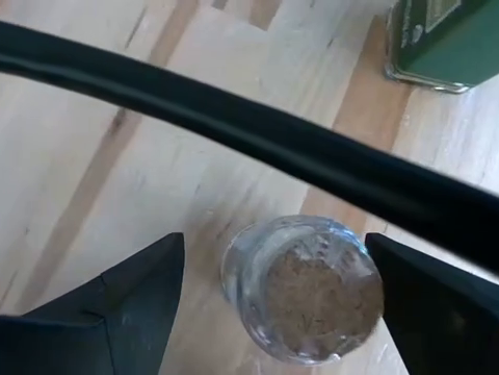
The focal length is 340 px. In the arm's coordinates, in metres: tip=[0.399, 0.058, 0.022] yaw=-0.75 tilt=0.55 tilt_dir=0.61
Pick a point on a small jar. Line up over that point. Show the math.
Small jar: pixel (301, 280)
Going straight down, the gripper lands at: (277, 246)
Offset right in the image ≈ 0.000 m
Offset up in the image ≈ -0.009 m
Image right, in the arm's axes = (cos(yaw), sin(yaw)) = (cos(-0.75), sin(-0.75)) = (0.732, -0.682)
Image up, in the arm's axes = (-sin(yaw), cos(yaw)) = (0.682, 0.732)
Move = offset right · image right + offset up · image up = 0.000 · (0.732, -0.682) + (-0.009) · (0.682, 0.732) = (-0.006, -0.007) m
New position = tip + move = (0.399, 0.058) + (-0.006, -0.007) = (0.393, 0.051) m
Distance to move = √((-0.006)² + (-0.007)²) = 0.009 m
Already lined up (within 0.02 m)? 0.009 < 0.02, so yes
